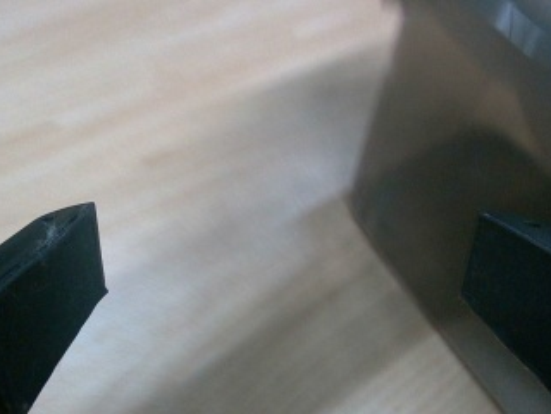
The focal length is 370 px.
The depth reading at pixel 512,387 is 0.15 m.
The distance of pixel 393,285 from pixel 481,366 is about 0.05 m.
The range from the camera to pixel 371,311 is 0.18 m.
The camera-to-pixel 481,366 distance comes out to 0.16 m.
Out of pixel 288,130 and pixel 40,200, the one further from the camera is pixel 288,130.
